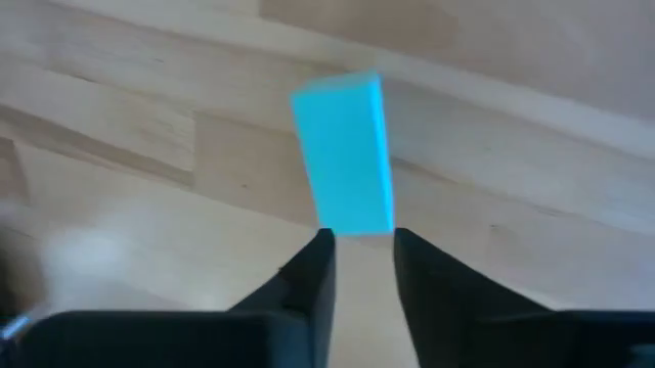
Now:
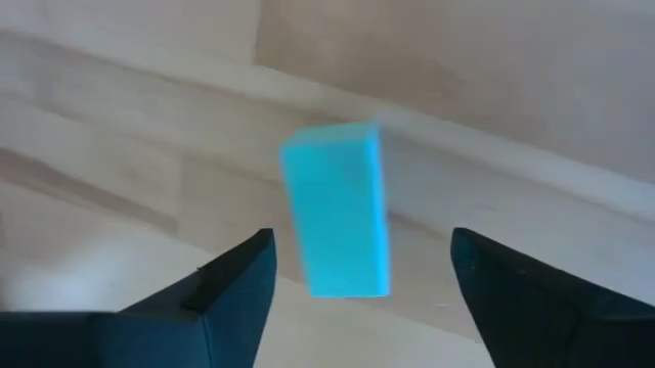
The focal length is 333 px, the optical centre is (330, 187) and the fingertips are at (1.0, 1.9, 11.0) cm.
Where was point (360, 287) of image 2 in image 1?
[370, 225]
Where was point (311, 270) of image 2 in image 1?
[324, 213]
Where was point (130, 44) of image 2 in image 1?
out of view
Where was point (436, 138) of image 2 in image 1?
[434, 82]
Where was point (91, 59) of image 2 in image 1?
[93, 17]
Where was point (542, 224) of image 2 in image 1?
[532, 160]
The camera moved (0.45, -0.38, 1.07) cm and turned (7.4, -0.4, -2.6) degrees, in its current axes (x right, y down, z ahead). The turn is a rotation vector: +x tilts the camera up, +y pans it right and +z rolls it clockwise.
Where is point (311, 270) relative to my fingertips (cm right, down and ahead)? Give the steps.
In image 1: (324, 213)
Lens distortion: small
Without the rotation = (324, 213) rotated by (-7.4, 0.4, 2.6) degrees = (324, 257)
Shift in x = 324 - 311 = 13 px
Pixels from centre = 324 - 330 = -6 px
Depth = (focal length * move right - pixels from centre * move ahead) / shift = (333 * 0.45 - (-6) * 1.07) / 13 = (149.85 - (-6.42)) / 13 = 156.27 / 13 = 12.0 cm
Right of the camera = (x - centre x) * depth / focal length = (311 - 330) * 12.0 / 333 = -0.7 cm
Down from the camera = (y - centre y) * depth / focal length = (270 - 187) * 12.0 / 333 = 3.0 cm
Offset = (right, down, depth) - fingertips = (-0.7, 3.0, 12.0) - (1.0, 1.9, 11.0) = (-1.7, 1.1, 1.0) cm
Between the fingers? maybe
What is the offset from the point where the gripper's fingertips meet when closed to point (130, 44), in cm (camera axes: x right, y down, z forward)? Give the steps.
In image 1: out of view, so can't triangulate
Depth ~ 13.6 cm
Right of the camera = (x - centre x) * depth / focal length = (130 - 330) * 13.6 / 333 = -8.2 cm
Down from the camera = (y - centre y) * depth / focal length = (44 - 187) * 13.6 / 333 = -5.8 cm
Offset = (right, down, depth) - fingertips = (-8.2, -5.8, 13.6) - (1.0, 1.9, 11.0) = (-9.2, -7.7, 2.6) cm
Between the fingers? no
